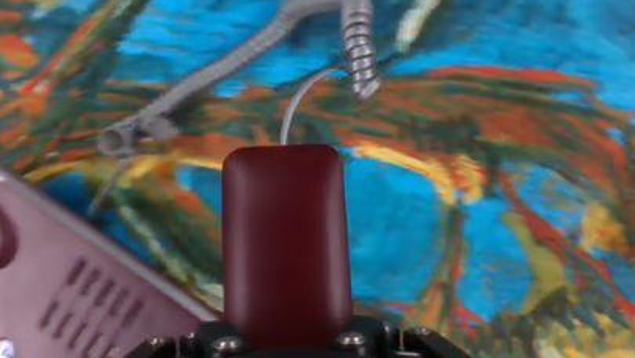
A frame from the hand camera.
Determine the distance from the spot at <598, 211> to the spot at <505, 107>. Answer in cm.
7.5 cm.
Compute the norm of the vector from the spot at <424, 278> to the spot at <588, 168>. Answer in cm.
10.6 cm.
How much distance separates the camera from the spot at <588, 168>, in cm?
38.8 cm.
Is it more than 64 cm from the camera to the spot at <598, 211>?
Nope.
